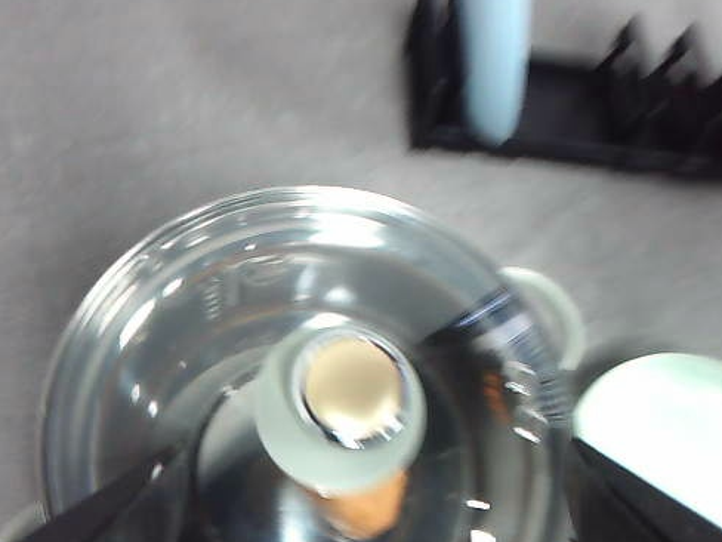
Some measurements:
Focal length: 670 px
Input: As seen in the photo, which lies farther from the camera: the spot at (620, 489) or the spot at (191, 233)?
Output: the spot at (191, 233)
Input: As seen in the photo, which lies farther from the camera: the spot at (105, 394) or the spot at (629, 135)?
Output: the spot at (629, 135)
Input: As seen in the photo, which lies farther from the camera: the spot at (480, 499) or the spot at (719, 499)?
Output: the spot at (719, 499)
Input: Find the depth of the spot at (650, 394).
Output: about 49.9 cm
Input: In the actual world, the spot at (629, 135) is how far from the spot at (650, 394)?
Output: about 23.0 cm
